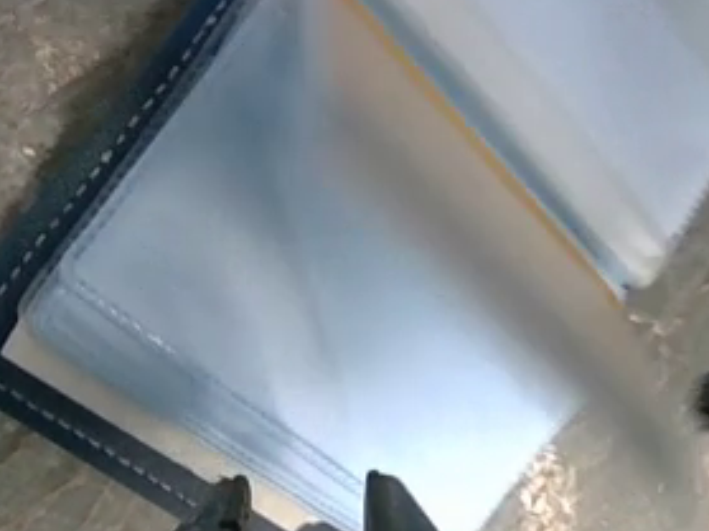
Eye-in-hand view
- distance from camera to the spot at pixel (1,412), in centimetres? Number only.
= 14.5
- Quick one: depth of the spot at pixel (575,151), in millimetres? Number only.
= 181
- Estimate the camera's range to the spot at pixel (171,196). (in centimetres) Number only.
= 14.2
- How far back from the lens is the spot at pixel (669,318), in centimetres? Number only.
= 21.5
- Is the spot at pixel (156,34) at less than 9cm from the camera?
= no
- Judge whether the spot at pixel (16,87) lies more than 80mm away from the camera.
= yes
